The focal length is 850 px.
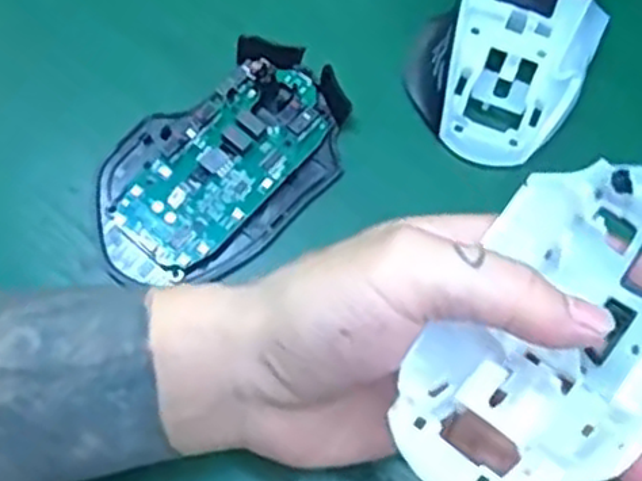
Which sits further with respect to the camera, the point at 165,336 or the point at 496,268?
the point at 165,336

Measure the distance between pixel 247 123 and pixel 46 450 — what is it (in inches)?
5.92

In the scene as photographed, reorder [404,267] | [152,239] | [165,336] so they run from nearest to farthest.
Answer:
[404,267]
[165,336]
[152,239]

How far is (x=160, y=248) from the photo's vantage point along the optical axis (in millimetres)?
335

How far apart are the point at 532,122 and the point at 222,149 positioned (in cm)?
12.8

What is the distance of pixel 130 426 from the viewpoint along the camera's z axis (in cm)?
26.3

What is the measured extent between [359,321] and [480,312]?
0.032m

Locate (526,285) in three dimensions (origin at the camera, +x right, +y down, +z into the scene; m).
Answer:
(0.055, 0.012, 0.229)

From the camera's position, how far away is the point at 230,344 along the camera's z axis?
25.0 centimetres

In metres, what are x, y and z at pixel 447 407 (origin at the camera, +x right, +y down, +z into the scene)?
(0.036, 0.047, 0.246)

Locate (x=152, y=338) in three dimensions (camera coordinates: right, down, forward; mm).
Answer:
(-50, 29, 256)

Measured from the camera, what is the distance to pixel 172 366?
0.254 metres

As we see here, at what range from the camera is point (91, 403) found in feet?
0.854

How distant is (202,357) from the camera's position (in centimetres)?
25.2

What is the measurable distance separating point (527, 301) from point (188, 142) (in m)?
0.173

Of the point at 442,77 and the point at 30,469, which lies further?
the point at 442,77

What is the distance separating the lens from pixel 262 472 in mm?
312

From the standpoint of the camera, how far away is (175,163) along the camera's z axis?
1.138ft

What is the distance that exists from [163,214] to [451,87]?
128 mm

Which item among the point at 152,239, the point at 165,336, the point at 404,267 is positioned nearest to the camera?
the point at 404,267

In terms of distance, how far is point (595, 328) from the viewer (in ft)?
0.757

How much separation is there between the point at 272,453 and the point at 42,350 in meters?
0.076

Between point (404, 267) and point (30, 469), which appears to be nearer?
point (404, 267)
